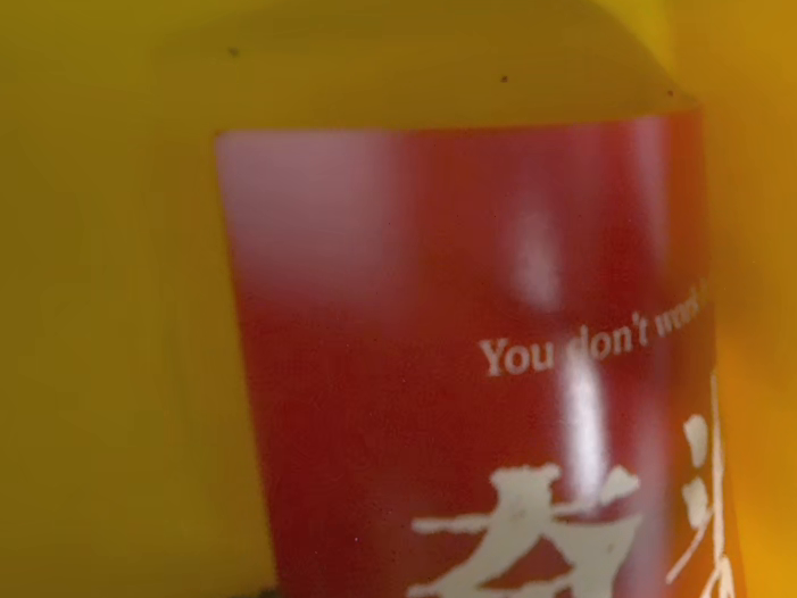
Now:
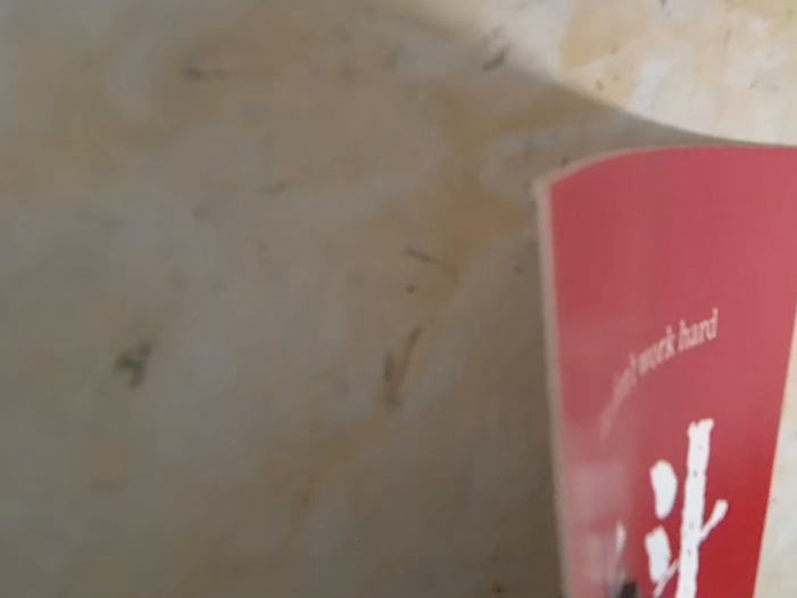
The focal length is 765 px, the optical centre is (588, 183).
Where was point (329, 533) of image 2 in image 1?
out of view
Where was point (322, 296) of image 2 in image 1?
out of view
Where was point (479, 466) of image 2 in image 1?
out of view
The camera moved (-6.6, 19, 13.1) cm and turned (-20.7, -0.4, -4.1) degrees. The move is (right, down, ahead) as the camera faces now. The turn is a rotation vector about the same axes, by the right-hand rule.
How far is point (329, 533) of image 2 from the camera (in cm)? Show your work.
Match in image 1: out of view, so can't triangulate
Depth ≈ 7.9 cm
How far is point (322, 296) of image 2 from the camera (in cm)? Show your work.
Match in image 1: out of view, so can't triangulate
Depth ≈ 7.4 cm
